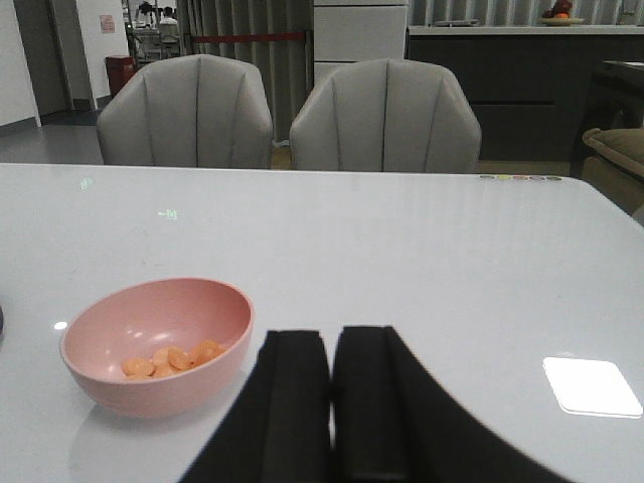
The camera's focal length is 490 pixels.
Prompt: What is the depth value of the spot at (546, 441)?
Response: 33.7 cm.

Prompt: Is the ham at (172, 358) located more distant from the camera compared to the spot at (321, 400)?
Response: Yes.

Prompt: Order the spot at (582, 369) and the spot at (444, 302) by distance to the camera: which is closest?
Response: The spot at (582, 369).

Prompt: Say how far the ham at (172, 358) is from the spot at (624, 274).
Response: 49.1 cm.

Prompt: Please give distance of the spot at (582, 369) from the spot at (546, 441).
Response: 9.7 cm.

